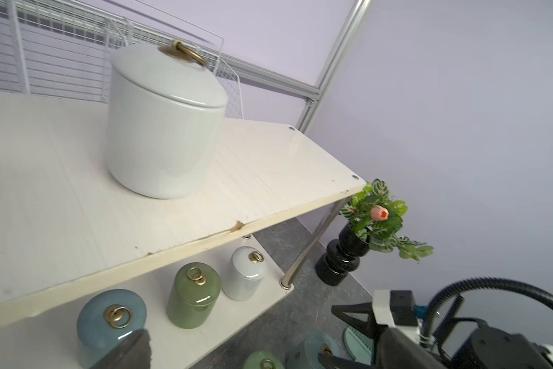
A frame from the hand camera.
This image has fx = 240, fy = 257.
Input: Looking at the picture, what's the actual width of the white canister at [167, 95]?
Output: That'd be about 0.071 m.
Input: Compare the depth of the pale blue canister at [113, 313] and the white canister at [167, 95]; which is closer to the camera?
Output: The white canister is in front.
